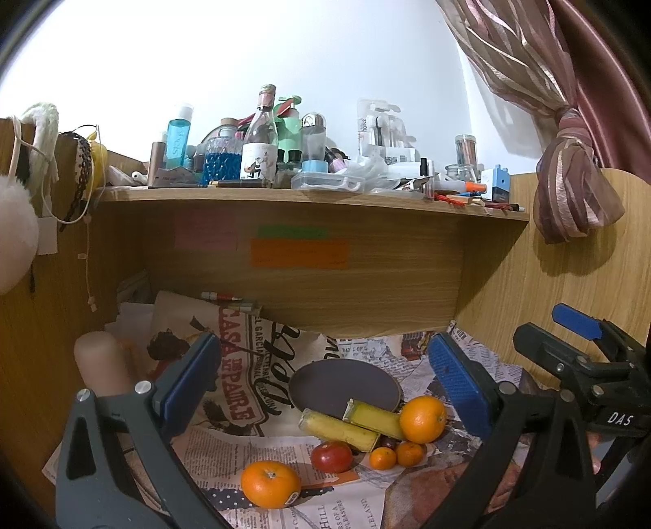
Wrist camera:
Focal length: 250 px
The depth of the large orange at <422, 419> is 24 cm.
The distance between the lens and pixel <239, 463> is 22 cm.
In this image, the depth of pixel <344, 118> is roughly 50 cm.
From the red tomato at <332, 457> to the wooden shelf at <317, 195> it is 32 cm.
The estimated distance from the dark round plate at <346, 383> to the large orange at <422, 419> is 21 cm.
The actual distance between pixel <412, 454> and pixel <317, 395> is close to 21 cm.
